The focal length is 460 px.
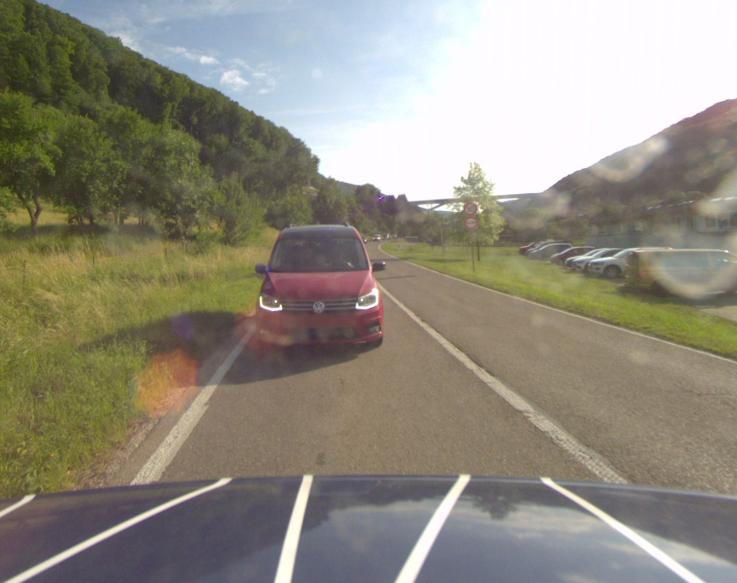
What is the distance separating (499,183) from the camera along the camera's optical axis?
37.6 m

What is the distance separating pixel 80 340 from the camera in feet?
21.0

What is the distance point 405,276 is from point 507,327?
10616mm

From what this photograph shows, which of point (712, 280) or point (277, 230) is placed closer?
point (712, 280)

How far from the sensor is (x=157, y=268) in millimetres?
17326

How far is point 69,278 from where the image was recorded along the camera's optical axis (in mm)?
11581

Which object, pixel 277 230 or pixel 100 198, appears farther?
pixel 277 230

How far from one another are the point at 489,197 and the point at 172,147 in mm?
24919

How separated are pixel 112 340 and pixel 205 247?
17.7 meters

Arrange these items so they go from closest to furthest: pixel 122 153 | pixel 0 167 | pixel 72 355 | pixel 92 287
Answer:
pixel 72 355
pixel 92 287
pixel 0 167
pixel 122 153

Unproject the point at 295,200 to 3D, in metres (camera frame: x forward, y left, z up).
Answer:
(62.04, 10.31, 12.44)

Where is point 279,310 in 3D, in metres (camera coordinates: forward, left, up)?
(5.92, 1.19, -0.24)

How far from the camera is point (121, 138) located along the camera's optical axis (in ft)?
80.6

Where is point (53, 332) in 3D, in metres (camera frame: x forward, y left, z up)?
(7.74, 5.65, -0.75)

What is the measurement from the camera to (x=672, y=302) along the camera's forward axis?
1945cm

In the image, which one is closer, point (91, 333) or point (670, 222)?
point (91, 333)

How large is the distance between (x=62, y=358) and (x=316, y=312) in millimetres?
3243

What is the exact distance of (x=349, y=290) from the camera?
21.2ft

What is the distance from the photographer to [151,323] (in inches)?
357

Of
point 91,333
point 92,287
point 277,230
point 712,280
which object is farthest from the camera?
point 277,230

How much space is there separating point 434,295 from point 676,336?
236 inches

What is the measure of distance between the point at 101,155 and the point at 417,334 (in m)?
21.3

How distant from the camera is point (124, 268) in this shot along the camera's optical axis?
52.7 feet
